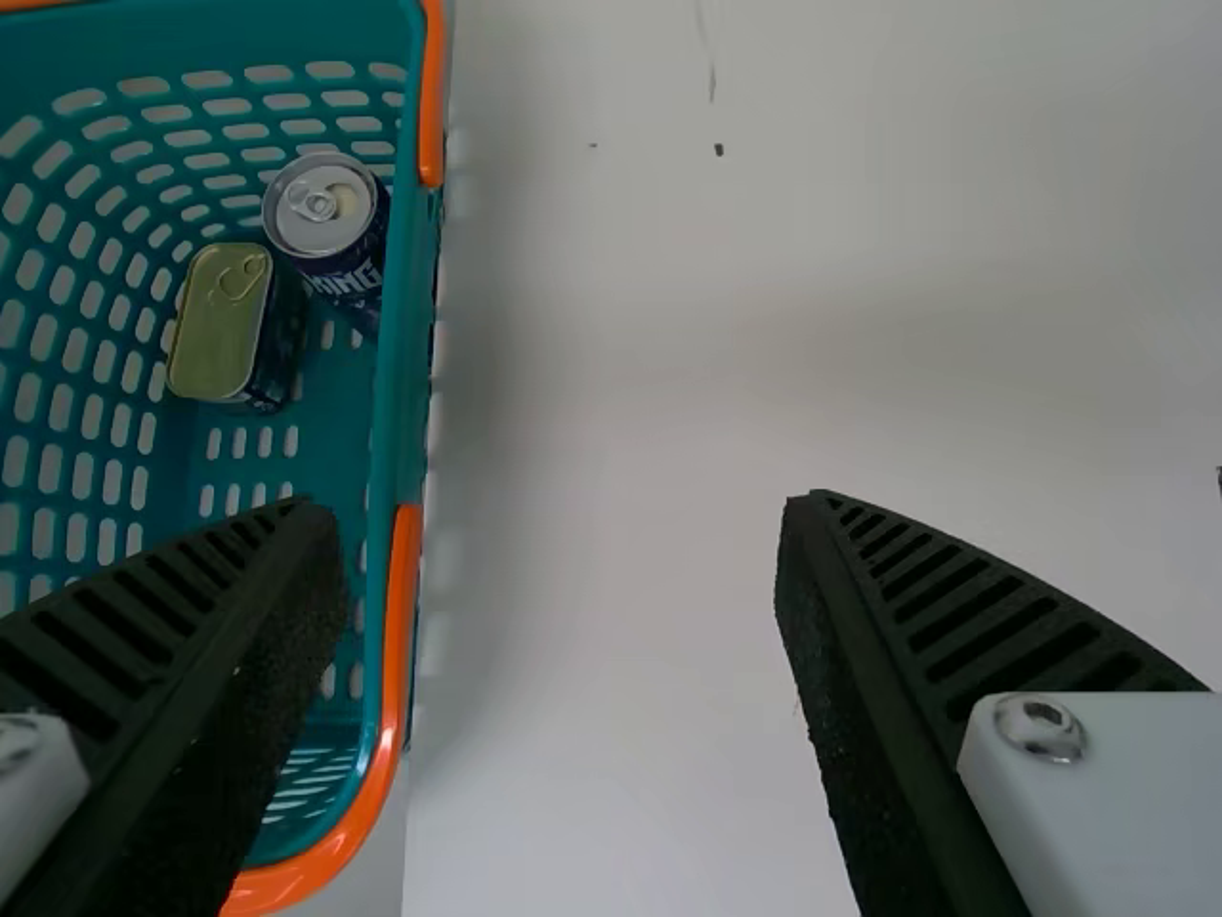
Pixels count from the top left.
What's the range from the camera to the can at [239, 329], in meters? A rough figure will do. Close to 0.44m.
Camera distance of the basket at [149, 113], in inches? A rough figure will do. The camera is 16in from the basket at [149, 113].
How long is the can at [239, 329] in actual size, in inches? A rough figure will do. Probably 4in.
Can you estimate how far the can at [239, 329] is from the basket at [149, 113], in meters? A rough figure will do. Looks like 0.12m.
